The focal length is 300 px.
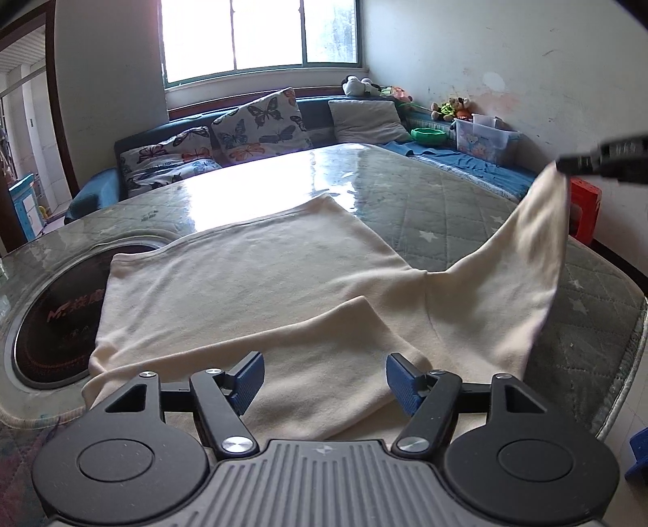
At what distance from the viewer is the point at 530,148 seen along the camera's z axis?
1561 millimetres

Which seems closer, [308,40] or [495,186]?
[495,186]

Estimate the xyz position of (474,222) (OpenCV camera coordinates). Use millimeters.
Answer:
(186, -80, 343)

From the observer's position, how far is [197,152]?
5.373 ft

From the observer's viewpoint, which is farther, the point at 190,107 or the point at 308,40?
the point at 308,40

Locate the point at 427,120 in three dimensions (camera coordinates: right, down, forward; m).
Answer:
(0.811, -1.338, 2.080)

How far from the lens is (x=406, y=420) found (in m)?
0.15

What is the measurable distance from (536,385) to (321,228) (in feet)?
0.83

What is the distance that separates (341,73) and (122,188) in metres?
2.37

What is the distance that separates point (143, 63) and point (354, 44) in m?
2.23

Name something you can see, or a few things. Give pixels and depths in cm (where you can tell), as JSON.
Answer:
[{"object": "round dark cooktop", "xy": [52, 315]}, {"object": "cream long-sleeved garment", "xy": [251, 283], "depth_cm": 25.4}, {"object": "quilted table", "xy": [437, 203], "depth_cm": 38.8}]

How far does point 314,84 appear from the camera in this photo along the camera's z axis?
2.49 meters

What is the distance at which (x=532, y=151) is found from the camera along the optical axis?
61.37 inches

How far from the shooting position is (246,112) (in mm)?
1682

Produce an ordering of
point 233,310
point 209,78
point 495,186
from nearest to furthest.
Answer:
point 233,310 → point 495,186 → point 209,78

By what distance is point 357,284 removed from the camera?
0.792ft

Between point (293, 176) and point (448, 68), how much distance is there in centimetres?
230.2

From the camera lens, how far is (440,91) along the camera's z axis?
2012mm
